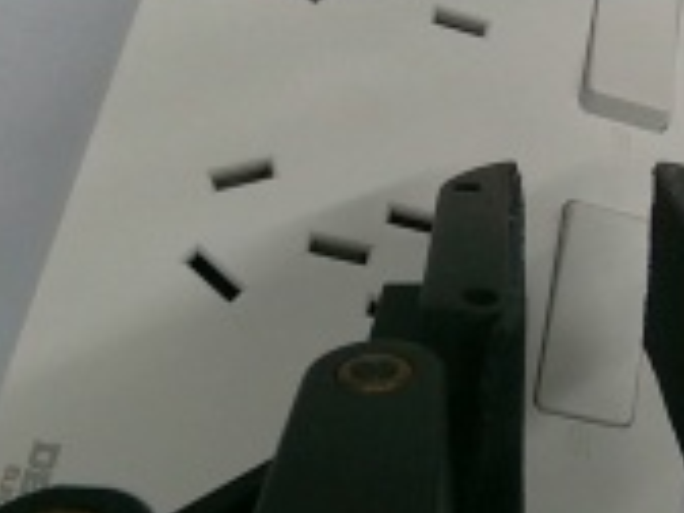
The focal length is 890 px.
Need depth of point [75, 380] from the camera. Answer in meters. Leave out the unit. 0.115
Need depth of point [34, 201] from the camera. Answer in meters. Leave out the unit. 0.150
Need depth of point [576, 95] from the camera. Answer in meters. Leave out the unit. 0.130
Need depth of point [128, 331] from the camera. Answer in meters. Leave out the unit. 0.117
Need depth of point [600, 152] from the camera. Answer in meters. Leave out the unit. 0.128
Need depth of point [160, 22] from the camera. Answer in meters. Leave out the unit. 0.129
